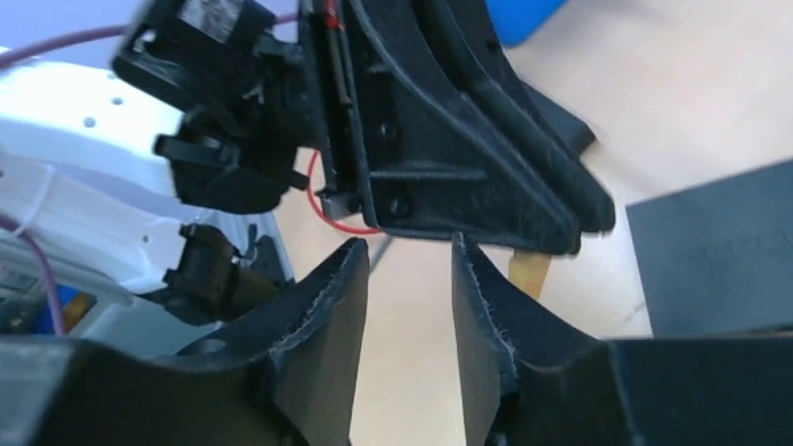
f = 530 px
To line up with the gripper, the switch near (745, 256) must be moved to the left in this image.
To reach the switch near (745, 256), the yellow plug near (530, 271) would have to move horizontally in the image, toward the right.
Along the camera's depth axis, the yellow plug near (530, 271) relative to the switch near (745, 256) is closer.
